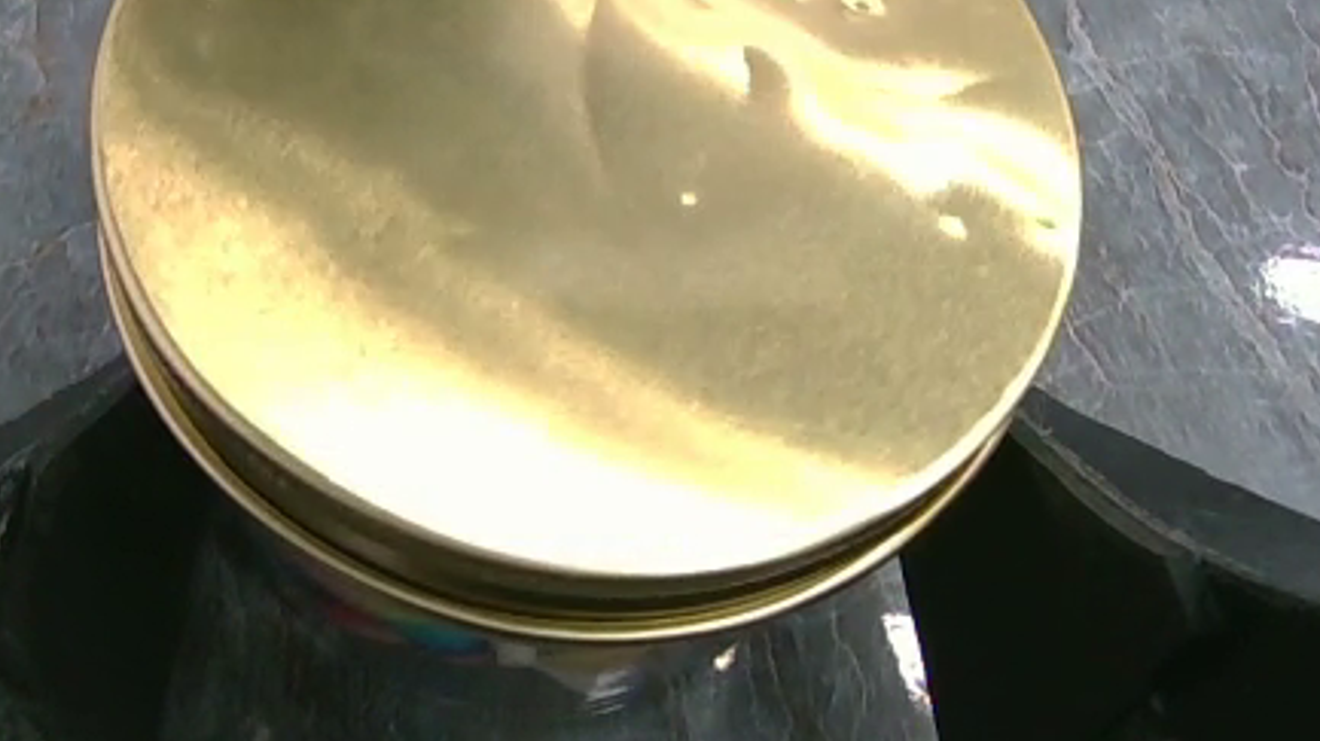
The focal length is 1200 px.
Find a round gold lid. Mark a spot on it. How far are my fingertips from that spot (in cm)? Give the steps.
Where the fingertips would meet: pixel (553, 346), depth ≈ 14.9 cm
Round gold lid: pixel (586, 163), depth ≈ 9.3 cm
Forward = object depth − fingertip depth = 9.3 − 14.9 = -5.6 cm
Right of the fingertips ≈ 0.3 cm
Down from the fingertips ≈ -2.1 cm
Total distance = √(forward² + right² + down²) = √((-5.6)² + 0.3² + (-2.1)²) = 6.0 cm
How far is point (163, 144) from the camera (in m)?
0.091
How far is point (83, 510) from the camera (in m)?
0.104
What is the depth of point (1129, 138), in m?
0.191
